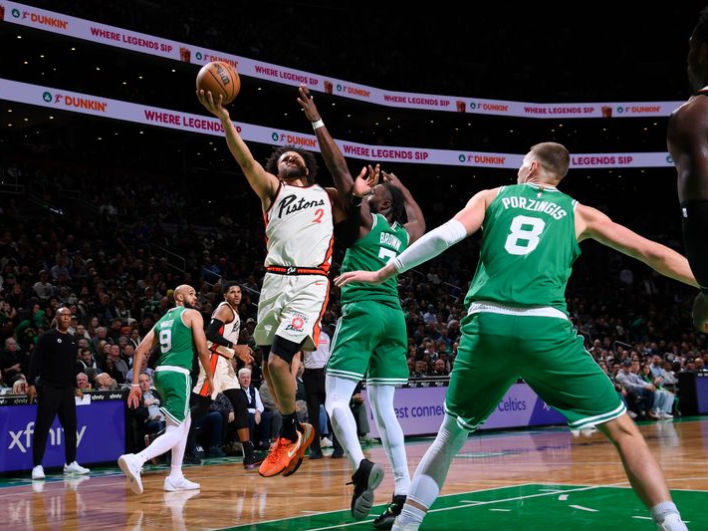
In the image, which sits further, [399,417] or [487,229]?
[399,417]

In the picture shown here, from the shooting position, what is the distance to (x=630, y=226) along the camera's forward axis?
36443mm

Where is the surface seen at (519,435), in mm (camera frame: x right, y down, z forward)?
(3106, 3199, 15774)

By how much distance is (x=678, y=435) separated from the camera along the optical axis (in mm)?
13744

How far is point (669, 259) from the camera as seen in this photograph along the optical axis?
389 cm

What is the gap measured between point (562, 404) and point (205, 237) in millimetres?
21683

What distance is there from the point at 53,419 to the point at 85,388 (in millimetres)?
1285

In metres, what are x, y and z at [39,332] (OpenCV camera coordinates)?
(-5.38, 1.14, 14.45)

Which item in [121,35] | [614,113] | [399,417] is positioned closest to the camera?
[399,417]

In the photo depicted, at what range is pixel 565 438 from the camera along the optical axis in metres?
14.6

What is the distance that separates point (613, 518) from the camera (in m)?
5.67

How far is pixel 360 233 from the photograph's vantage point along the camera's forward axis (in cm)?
619

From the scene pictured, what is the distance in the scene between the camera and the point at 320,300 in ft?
19.3

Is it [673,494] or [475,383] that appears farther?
[673,494]

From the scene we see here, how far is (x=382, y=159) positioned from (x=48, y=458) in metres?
21.3

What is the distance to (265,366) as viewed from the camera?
6.01m

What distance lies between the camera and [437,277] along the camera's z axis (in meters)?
27.8

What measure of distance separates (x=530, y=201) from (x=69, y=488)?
690cm

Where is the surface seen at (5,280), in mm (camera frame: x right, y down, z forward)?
(-6836, 293, 16570)

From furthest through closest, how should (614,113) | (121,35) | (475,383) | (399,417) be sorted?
(614,113), (121,35), (399,417), (475,383)

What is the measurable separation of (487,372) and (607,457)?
23.4ft

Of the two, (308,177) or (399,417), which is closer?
(308,177)

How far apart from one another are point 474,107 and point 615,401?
99.3ft
